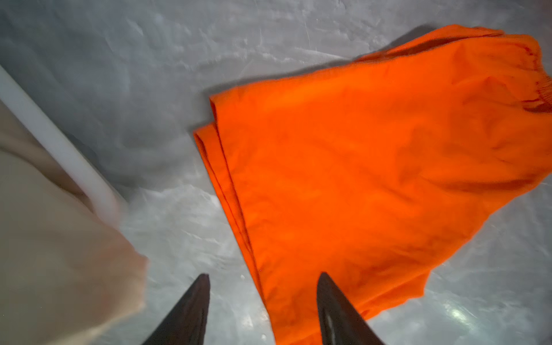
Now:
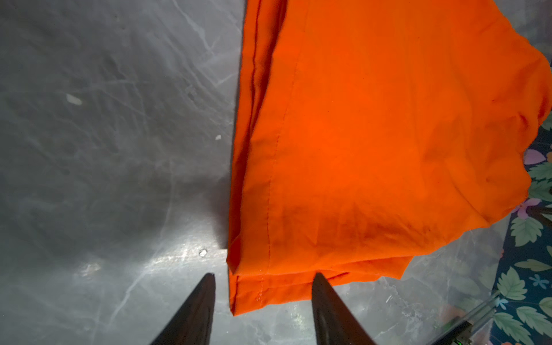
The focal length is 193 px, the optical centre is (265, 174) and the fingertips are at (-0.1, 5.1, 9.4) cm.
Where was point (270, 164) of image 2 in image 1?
[272, 275]
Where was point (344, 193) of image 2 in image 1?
[335, 257]
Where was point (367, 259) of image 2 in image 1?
[366, 301]
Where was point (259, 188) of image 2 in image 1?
[272, 292]
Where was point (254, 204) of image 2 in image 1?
[273, 303]
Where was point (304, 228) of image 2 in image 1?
[307, 303]
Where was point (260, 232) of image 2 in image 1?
[280, 320]
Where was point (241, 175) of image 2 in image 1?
[261, 289]
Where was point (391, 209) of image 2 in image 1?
[384, 244]
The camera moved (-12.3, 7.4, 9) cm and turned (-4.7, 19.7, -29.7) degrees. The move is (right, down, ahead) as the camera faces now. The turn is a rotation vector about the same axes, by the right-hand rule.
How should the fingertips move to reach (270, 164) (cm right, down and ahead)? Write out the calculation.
In image 1: (272, 275)
Lens distortion: small
With the camera's turn undone = (272, 275) rotated by (4.7, -19.7, 29.7) degrees = (156, 237)
Parallax in x = 156 - 270 = -114 px
Pixels from centre = 156 - 265 = -109 px
Depth = (focal length * move right - pixels from centre * move ahead) / parallax = (193 * (-12.3) - (-109) * 9) / (-114) = (-2373.9 - (-981)) / (-114) = -1392.9 / (-114) = 12.2 cm
Right of the camera = (x - centre x) * depth / focal length = (270 - 265) * 12.2 / 193 = 0.3 cm
Down from the camera = (y - centre y) * depth / focal length = (164 - 174) * 12.2 / 193 = -0.6 cm
Offset = (right, down, depth) - fingertips = (0.3, -0.6, 12.2) - (-0.1, 5.1, 9.4) = (0.4, -5.7, 2.8) cm
Between the fingers? no
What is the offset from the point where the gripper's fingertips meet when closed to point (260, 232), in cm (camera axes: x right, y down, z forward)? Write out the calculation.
In image 1: (280, 320)
Lens distortion: small, but non-square pixels can throw off triangulation
Depth ~ 12.2 cm
Right of the camera ~ -0.3 cm
Down from the camera ~ 3.4 cm
Offset = (right, down, depth) - fingertips = (-0.3, 3.4, 12.2) - (-0.1, 5.1, 9.4) = (-0.2, -1.7, 2.8) cm
Between the fingers? no
